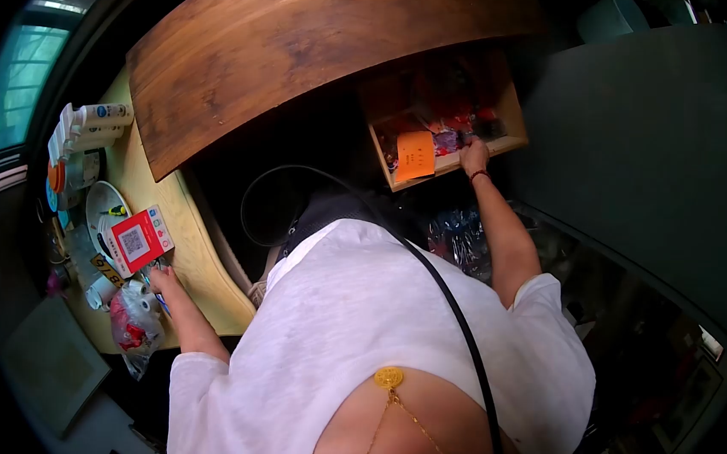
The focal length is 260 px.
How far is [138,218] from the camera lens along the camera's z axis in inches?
19.10

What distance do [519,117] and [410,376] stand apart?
26.43 inches

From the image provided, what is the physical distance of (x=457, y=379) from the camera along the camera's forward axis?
0.541 feet

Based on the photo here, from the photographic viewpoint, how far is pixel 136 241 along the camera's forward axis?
0.470m

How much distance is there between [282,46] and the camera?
34.5 centimetres

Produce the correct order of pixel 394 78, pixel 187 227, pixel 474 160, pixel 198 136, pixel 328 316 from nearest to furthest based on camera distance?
pixel 328 316, pixel 198 136, pixel 474 160, pixel 187 227, pixel 394 78

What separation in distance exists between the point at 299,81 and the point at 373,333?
379 mm

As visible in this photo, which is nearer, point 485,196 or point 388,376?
point 388,376

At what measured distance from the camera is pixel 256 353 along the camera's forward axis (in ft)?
0.578

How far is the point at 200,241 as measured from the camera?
0.568 m

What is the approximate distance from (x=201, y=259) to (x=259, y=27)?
0.554m

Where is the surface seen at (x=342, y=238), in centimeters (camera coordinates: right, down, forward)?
(-2.4, 1.4, 30.2)

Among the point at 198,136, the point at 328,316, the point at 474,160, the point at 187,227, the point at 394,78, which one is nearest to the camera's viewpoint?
the point at 328,316

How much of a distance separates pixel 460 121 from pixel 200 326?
77.4 centimetres

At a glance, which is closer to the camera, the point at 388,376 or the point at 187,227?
the point at 388,376

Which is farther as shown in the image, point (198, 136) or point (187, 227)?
point (187, 227)

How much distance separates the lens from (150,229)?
1.664 feet

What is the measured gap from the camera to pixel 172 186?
1.692 ft

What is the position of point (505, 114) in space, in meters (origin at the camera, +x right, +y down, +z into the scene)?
(0.413, -0.326, 0.635)

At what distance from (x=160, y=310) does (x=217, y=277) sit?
35.1 centimetres

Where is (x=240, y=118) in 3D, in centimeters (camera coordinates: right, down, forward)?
(-21.0, -18.1, 38.3)

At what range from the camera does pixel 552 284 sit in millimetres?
245

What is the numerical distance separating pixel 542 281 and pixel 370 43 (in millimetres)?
423
